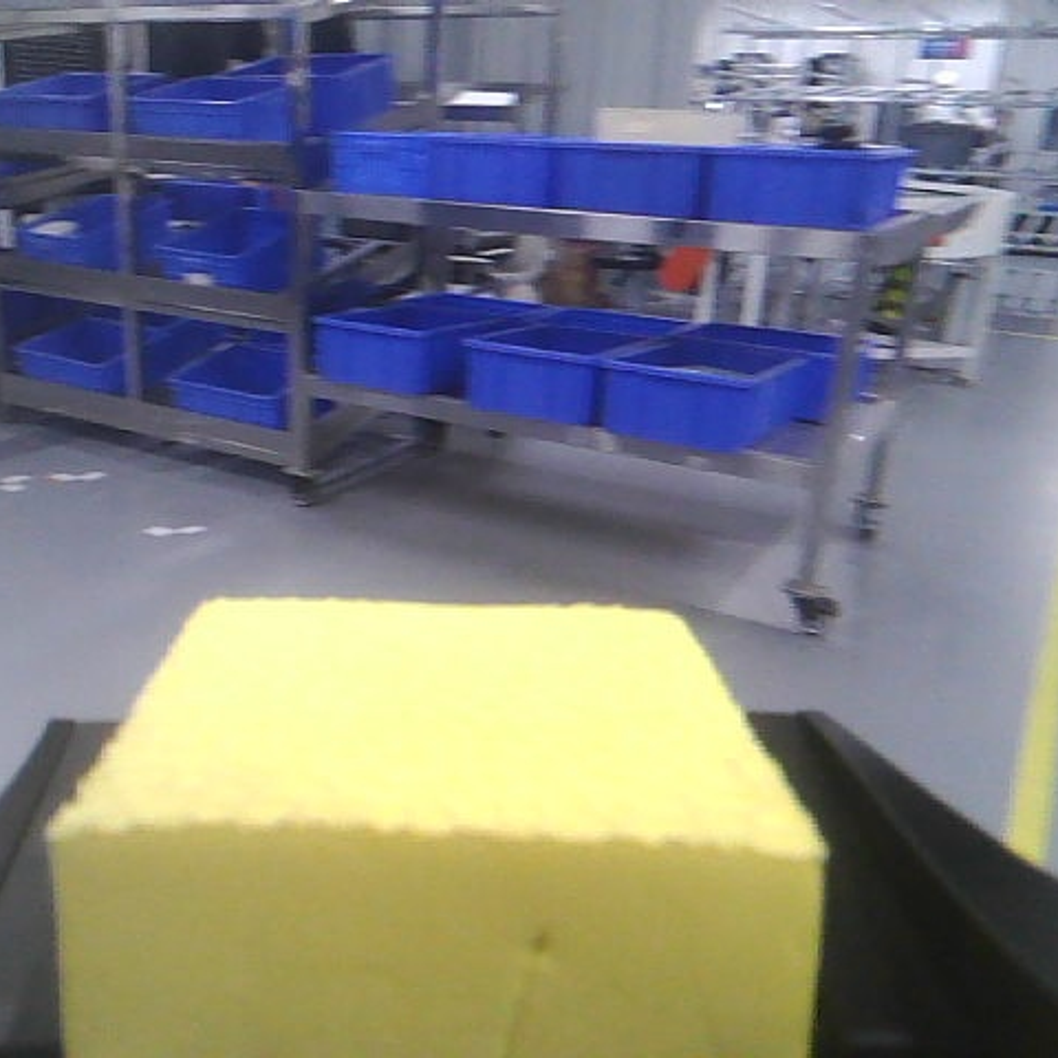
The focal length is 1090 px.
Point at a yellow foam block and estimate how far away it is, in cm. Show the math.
Location: (437, 818)
Endpoints: (49, 827), (816, 827)
Size in pixels = 816 - 49 = 767 px
Physical size ≈ 5.2 cm
Distance from the camera = focal length × physical size / size in pixels = 1090 × 5.2 / 767 = 7.4 cm
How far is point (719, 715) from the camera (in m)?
0.09
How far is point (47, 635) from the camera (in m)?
2.28
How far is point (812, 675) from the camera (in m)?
2.19
